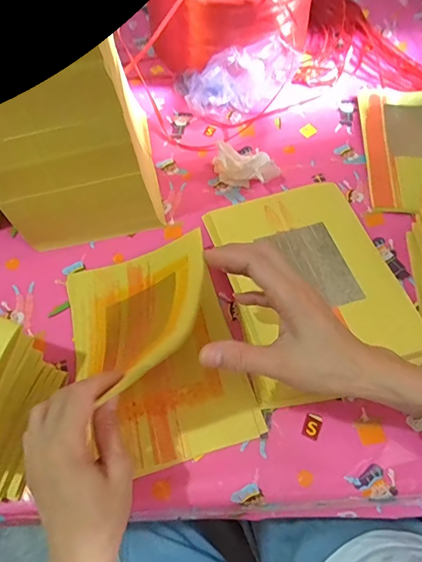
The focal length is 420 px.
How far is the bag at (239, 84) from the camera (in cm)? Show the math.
Edges: (193, 112), (295, 49)
Physical span: about 18.0 cm
Span in the image = sqrt((295 - 193)^2 + (112 - 49)^2) = 120 px
Distance from the camera = focal length * physical span / span in the image = 420 * 18.0 / 120 = 63.0 cm
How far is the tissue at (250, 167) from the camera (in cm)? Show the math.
Edges: (213, 159), (279, 175)
Physical span: about 9.1 cm
Span in the image = sqrt((279 - 213)^2 + (175 - 159)^2) = 68 px
Distance from the camera = focal length * physical span / span in the image = 420 * 9.1 / 68 = 56.2 cm
